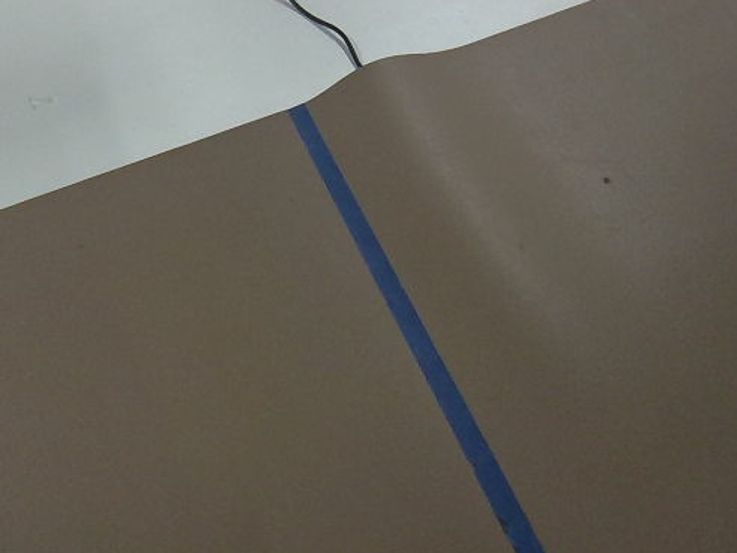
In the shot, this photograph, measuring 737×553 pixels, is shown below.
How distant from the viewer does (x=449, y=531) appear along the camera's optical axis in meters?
0.265

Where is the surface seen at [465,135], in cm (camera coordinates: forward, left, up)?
(36.4, -5.1, 7.4)

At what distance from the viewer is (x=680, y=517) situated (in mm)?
263

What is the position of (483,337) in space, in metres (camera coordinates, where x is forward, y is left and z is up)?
(0.305, -0.050, -0.026)

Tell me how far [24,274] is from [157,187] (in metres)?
0.077

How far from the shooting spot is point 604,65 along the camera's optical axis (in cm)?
38.4

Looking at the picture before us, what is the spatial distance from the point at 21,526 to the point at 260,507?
0.097 m

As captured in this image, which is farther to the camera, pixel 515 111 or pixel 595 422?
pixel 515 111

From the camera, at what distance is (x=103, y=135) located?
520 mm

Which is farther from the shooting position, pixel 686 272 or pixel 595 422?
pixel 686 272

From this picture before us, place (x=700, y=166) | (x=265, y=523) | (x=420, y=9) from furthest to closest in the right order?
(x=420, y=9) > (x=700, y=166) > (x=265, y=523)

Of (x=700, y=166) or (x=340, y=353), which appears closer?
(x=340, y=353)

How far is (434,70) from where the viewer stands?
0.386 metres

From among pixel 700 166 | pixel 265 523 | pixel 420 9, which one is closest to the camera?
pixel 265 523

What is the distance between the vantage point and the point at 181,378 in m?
0.303

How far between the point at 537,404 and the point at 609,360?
0.121ft

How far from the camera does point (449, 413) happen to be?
28.9cm

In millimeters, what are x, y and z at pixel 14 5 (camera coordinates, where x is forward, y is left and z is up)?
(607, 316, 243)

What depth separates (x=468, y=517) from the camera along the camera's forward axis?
0.268 meters

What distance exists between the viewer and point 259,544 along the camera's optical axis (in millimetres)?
267

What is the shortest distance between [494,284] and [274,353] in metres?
0.104

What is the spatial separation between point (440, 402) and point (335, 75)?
330mm

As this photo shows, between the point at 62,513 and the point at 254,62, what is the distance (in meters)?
0.385
